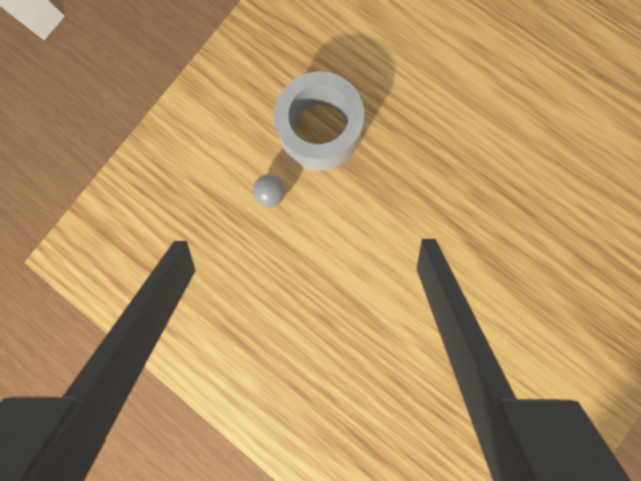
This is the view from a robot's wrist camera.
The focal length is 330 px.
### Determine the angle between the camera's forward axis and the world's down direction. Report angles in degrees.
6°

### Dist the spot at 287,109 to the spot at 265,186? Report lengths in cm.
10.0 centimeters

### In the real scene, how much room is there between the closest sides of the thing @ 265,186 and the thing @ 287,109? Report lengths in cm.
3.4 centimeters

